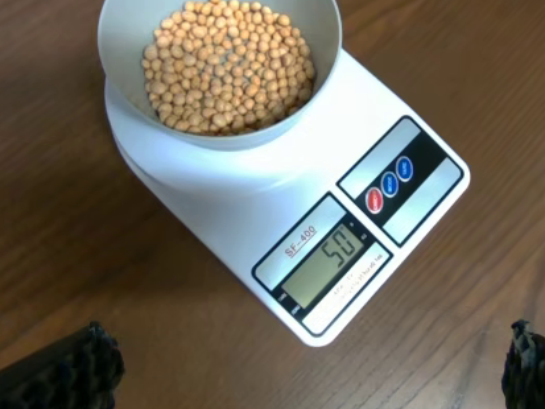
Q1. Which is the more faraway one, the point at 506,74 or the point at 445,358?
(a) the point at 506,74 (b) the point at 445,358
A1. (a)

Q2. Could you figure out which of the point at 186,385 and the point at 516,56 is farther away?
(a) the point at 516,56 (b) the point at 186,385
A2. (a)

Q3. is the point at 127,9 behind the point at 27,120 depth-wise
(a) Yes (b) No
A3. (b)

